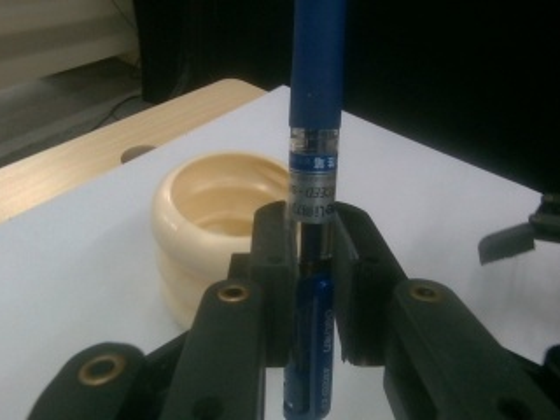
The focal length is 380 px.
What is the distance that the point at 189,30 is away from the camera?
1.255 m

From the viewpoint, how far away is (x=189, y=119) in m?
0.502

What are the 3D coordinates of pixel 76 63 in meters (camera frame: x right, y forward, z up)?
(-0.794, 1.442, 0.569)

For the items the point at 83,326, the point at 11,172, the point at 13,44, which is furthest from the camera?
the point at 13,44

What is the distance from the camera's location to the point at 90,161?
41.0 centimetres

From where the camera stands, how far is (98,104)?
1.686m

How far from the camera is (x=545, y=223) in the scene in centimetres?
27.2

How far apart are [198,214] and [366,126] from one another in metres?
0.318

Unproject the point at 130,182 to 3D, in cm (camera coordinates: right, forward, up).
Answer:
(-14.4, 36.1, 2.6)

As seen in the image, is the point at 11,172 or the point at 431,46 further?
the point at 431,46

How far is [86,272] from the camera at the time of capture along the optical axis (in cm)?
28.0

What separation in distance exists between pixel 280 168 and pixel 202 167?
0.172 feet

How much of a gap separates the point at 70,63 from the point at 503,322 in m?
1.626

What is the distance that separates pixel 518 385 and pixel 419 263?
303 mm

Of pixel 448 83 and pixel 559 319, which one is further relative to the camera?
pixel 448 83

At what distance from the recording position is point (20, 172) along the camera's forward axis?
381 millimetres

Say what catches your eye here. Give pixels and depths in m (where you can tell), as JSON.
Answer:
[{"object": "pot", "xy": [210, 214], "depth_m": 0.272}, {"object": "pen", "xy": [315, 132]}]

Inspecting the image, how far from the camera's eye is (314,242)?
0.094m
